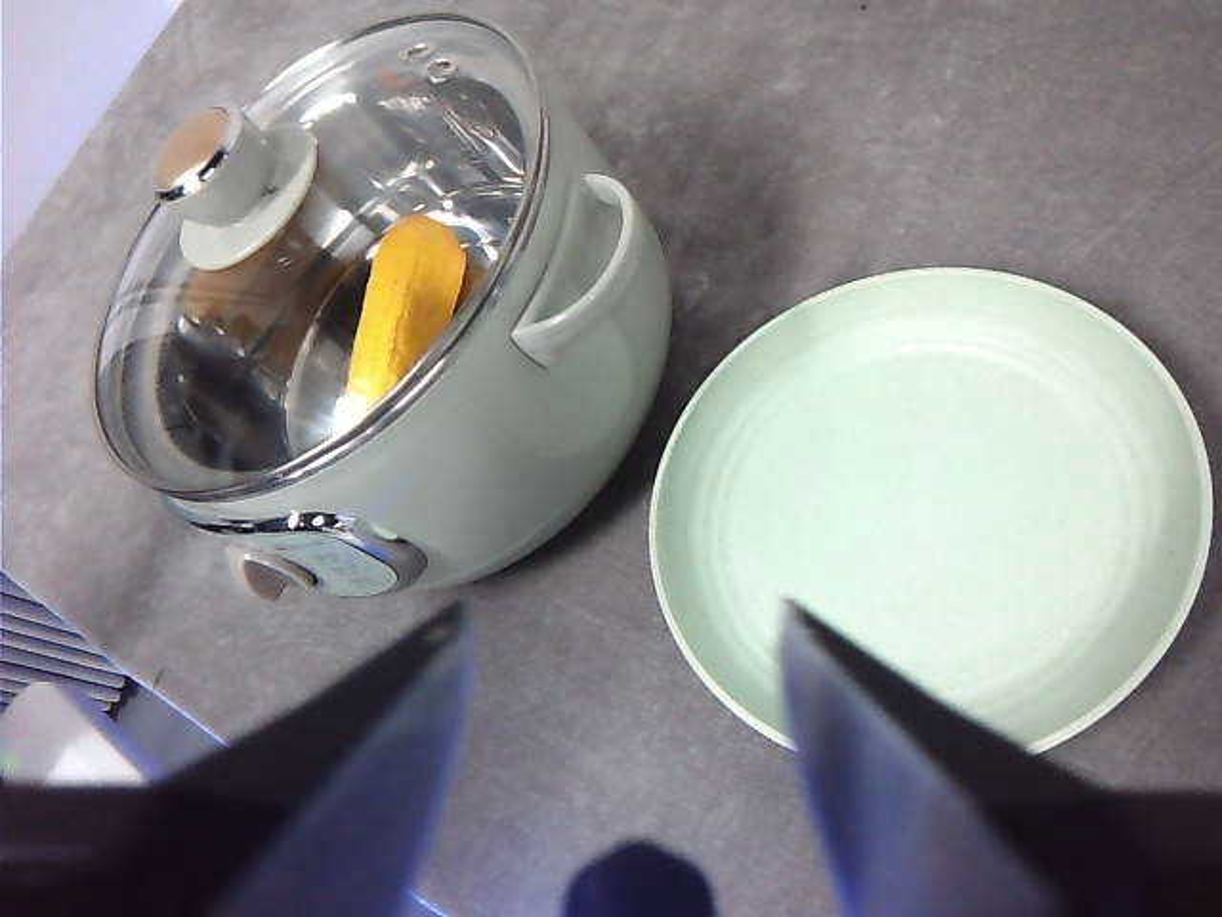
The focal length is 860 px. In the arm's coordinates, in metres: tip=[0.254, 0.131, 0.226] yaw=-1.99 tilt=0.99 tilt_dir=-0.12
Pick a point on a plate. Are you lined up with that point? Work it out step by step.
Plate: at (936, 497)
Going straight down, the gripper lands at: (869, 833)
Gap right in the image ~ 0.044 m
Gap up in the image ~ 0.117 m
Image right, in the arm's axes = (cos(yaw), sin(yaw)) = (cos(-1.99), sin(-1.99)) = (-0.407, -0.913)
Image up, in the arm's axes = (-sin(yaw), cos(yaw)) = (0.913, -0.407)
Move = gap right * image right + gap up * image up = 0.044 * (-0.407, -0.913) + 0.117 * (0.913, -0.407) = (0.089, -0.088) m
Goal = tip + move = (0.254, 0.131) + (0.089, -0.088) = (0.343, 0.043) m
Length of the move = sqrt(0.089**2 + (-0.088)**2) = 0.125 m
Lined up (within 0.02 m)? 0.125 >= 0.02, so no
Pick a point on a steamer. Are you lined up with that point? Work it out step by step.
Steamer: at (480, 383)
Going straight down, the gripper lands at: (869, 833)
Gap right in the image ~ -0.101 m
Gap up in the image ~ 0.140 m
Image right, in the arm's axes = (cos(yaw), sin(yaw)) = (cos(-1.99), sin(-1.99)) = (-0.407, -0.913)
Image up, in the arm's axes = (-sin(yaw), cos(yaw)) = (0.913, -0.407)
Move = gap right * image right + gap up * image up = -0.101 * (-0.407, -0.913) + 0.140 * (0.913, -0.407) = (0.169, 0.035) m
Goal = tip + move = (0.254, 0.131) + (0.169, 0.035) = (0.423, 0.166) m
Length of the move = sqrt(0.169**2 + 0.035**2) = 0.173 m
Lined up (within 0.02 m)? 0.173 >= 0.02, so no
